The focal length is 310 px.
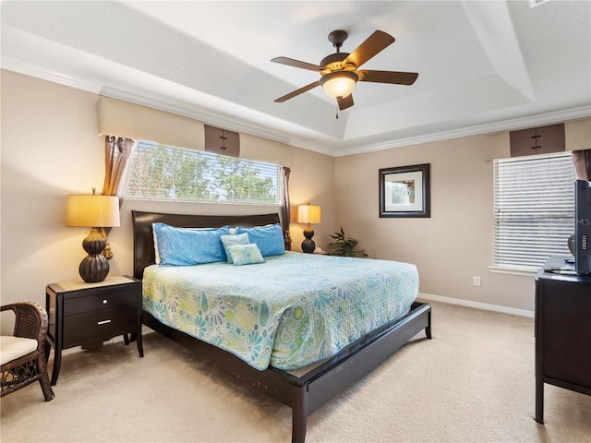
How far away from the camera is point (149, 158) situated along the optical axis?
3.43 meters

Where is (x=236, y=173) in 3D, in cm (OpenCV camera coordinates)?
(-82, -68, 429)

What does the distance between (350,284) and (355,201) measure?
3495mm

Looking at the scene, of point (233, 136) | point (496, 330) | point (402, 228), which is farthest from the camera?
point (402, 228)

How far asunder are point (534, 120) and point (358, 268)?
10.1ft

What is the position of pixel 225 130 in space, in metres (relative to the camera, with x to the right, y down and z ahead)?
(-0.91, -1.19, 4.03)

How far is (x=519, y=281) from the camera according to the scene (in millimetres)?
3982

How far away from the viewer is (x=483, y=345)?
3.00m

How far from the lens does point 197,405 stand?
6.66 feet

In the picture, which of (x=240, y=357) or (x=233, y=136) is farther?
(x=233, y=136)

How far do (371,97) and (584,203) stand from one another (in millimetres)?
2796

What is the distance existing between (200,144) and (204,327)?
7.71 feet

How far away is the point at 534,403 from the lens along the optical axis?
2.04 metres

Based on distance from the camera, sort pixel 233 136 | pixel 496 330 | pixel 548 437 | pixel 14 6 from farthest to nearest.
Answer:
pixel 233 136, pixel 496 330, pixel 14 6, pixel 548 437

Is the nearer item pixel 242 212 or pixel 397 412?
pixel 397 412

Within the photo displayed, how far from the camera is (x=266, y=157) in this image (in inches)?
177

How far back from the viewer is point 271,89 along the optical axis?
11.6 feet

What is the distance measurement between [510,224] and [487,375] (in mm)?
2461

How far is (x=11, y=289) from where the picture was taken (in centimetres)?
253

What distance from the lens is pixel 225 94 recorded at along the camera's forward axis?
3.31m

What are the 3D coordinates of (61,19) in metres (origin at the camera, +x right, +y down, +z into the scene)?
(-1.69, -1.46, 2.22)

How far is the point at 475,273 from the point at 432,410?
9.51 ft

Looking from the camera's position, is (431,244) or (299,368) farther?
(431,244)
